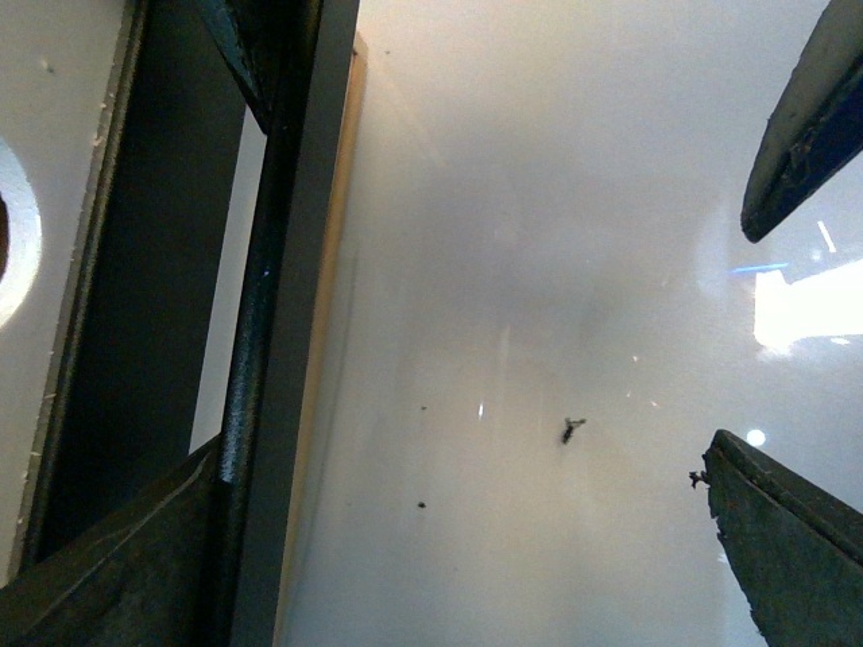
The long black bar handle seen at (271, 270) sideways from the fingers: how far?
A. 3.4 centimetres left
B. 3.4 centimetres right
-> A
Along the hand's up/down axis, how far is the long black bar handle seen at (271, 270) from the gripper's pointing line?
A. 3.5 centimetres up
B. 3.5 centimetres down
-> A
